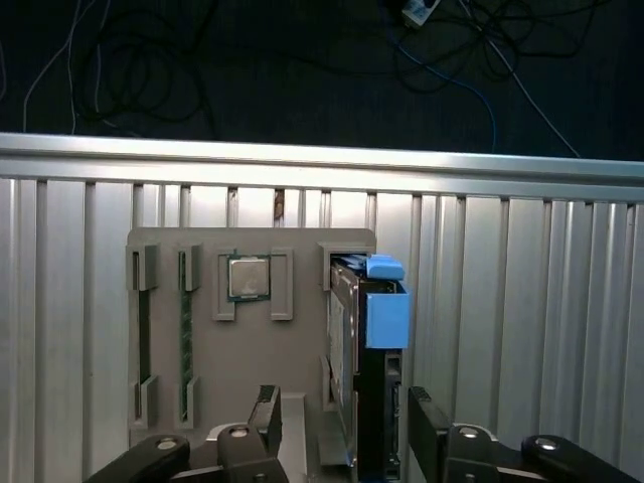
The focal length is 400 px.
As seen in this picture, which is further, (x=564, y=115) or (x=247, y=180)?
(x=564, y=115)

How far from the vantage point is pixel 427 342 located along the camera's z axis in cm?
35.1

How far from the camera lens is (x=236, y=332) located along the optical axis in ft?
1.09

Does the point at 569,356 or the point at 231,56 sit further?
the point at 231,56

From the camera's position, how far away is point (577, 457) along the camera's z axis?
0.319 feet

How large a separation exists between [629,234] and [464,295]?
0.532 ft

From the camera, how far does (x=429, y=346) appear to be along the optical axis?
0.35 metres

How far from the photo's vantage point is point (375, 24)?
1.15 metres

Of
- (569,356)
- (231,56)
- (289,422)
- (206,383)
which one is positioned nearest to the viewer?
(289,422)

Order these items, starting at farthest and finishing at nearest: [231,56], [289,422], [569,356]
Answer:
1. [231,56]
2. [569,356]
3. [289,422]

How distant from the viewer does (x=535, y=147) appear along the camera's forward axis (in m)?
1.19

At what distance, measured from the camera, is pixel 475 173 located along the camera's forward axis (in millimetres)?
349

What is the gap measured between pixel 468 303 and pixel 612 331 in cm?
13.8

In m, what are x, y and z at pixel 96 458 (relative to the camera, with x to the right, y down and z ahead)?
(-0.195, 0.183, 0.340)

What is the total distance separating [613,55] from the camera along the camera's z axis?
3.869ft

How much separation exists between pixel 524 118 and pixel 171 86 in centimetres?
104.2

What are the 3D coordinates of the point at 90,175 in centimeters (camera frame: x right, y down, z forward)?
(-19.5, -6.0, 33.2)

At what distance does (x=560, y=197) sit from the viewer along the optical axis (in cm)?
35.2

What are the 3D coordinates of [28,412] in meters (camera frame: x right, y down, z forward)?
(-0.251, 0.141, 0.336)

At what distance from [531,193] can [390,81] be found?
0.92 m

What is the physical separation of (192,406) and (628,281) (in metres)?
0.40

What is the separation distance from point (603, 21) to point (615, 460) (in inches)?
51.67

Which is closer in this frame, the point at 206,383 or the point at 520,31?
the point at 206,383
